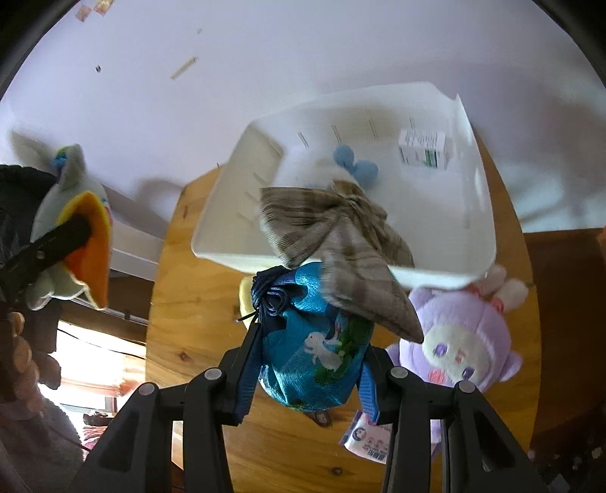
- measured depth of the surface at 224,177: 10.5 in.
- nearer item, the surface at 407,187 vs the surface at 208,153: The surface at 407,187.
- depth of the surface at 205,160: 15.9 in.
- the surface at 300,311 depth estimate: 4.0 in.
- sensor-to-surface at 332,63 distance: 9.0 in.
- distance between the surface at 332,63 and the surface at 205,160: 11.8 in.
